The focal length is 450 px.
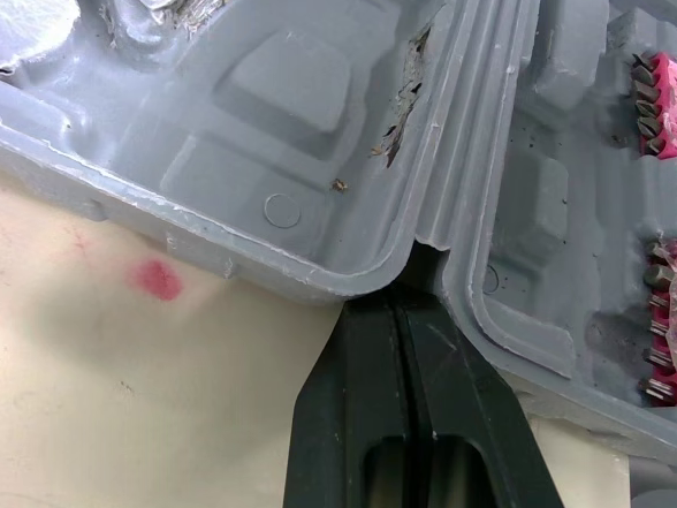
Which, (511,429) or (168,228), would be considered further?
(168,228)

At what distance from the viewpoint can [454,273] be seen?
8.7 centimetres

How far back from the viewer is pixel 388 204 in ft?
0.31

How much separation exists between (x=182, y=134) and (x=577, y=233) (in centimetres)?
10.9

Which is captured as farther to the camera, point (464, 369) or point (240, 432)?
point (240, 432)

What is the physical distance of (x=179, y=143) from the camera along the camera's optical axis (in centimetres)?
10.5

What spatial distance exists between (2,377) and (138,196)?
0.138ft

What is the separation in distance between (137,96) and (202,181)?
1.01 inches

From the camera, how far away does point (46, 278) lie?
91 mm

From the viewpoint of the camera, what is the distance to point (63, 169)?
0.255ft

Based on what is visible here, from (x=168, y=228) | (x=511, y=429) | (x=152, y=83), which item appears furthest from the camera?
(x=152, y=83)

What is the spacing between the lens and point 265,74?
0.12 meters

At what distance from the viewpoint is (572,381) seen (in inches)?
3.59

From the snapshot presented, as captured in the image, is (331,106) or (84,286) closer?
(84,286)

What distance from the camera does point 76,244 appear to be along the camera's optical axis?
95 mm

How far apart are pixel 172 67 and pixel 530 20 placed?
100mm

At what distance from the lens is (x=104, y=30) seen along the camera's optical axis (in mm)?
106

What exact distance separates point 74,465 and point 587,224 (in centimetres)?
13.7

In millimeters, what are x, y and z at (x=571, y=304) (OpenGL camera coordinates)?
(62, -13, -119)

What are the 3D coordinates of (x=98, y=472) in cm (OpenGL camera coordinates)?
(-4.4, -4.0, -8.4)

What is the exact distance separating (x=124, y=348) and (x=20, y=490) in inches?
1.11

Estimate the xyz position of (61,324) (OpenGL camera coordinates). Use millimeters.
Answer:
(-54, -14, -89)

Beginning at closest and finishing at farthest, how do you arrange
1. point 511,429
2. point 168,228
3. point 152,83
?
point 511,429 → point 168,228 → point 152,83
